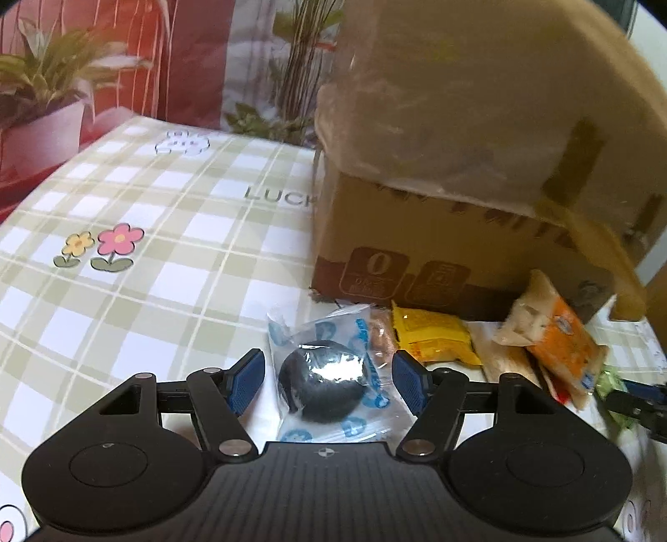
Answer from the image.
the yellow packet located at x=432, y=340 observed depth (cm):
18.9
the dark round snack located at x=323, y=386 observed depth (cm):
14.6
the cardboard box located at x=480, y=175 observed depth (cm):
13.4
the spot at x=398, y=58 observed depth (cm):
9.9
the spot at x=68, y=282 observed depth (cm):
17.0
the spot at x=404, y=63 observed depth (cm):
10.0
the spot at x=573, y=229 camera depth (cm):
13.7
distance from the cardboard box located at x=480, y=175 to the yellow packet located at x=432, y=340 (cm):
10.6
